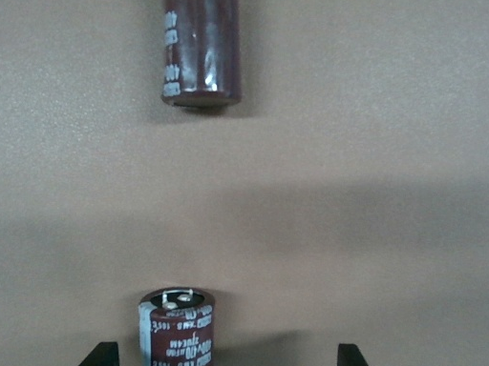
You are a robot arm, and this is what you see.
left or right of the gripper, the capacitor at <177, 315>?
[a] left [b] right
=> [a]
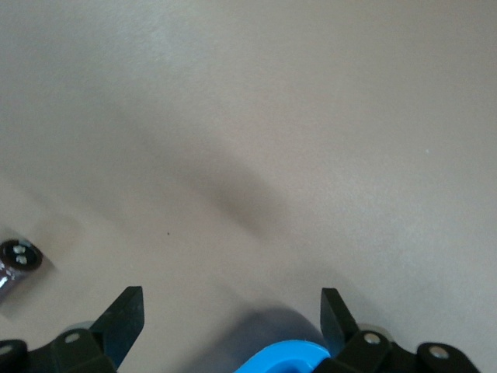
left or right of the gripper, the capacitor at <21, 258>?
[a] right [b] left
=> [b]
